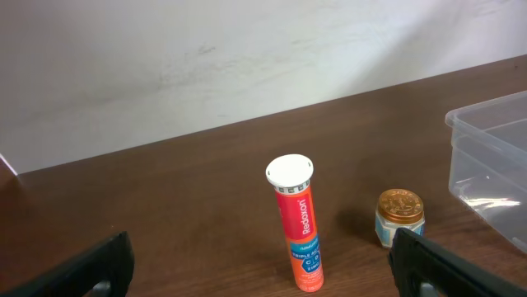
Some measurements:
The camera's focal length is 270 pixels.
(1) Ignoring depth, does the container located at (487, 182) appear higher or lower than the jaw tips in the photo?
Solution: Higher
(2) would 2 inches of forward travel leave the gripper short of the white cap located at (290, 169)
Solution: Yep
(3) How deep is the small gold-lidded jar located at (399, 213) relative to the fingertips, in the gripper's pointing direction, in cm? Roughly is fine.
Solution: ~12 centimeters
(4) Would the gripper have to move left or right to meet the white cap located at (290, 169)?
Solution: Right
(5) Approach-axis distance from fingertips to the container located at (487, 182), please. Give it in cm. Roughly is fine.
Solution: ~14 centimeters
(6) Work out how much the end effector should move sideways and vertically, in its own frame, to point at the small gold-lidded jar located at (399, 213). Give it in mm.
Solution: Right 122 millimeters, down 85 millimeters
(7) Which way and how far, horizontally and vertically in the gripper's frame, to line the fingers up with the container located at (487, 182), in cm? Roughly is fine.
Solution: Right 21 centimeters, down 7 centimeters
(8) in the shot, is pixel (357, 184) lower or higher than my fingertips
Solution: Higher
